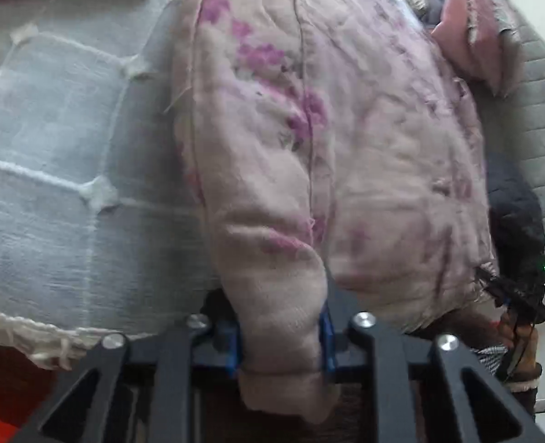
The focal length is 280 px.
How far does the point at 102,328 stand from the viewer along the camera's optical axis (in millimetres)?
101

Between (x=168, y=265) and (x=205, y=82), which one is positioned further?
(x=168, y=265)

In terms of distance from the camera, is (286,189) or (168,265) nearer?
(286,189)

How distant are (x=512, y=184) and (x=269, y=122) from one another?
91.8cm

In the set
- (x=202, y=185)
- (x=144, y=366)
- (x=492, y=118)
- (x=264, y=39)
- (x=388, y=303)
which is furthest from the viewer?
(x=492, y=118)

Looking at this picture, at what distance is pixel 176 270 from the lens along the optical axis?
5.09 inches

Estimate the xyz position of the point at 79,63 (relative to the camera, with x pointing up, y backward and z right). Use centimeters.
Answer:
(8.1, -10.6, -10.4)

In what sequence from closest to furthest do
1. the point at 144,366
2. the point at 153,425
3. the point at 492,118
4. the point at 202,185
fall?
the point at 153,425 < the point at 144,366 < the point at 202,185 < the point at 492,118

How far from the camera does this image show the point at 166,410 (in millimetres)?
49

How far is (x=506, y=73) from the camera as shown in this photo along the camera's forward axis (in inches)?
31.18

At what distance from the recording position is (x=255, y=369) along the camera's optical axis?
88mm

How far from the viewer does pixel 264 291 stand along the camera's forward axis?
0.086 meters

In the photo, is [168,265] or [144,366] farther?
[168,265]

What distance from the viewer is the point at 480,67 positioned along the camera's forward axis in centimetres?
82.7

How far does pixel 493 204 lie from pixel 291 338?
82.6 centimetres

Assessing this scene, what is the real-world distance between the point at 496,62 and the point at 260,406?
1.389 meters

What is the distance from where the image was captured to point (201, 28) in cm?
9.5

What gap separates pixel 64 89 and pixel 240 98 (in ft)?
0.309

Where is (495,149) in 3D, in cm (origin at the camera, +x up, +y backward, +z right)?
(31.5, -98.0, 104.1)

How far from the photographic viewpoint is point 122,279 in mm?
111

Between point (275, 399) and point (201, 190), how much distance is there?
0.078 meters

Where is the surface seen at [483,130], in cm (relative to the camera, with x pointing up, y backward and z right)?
(41.7, -102.3, 101.9)

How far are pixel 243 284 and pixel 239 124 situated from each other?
0.180ft
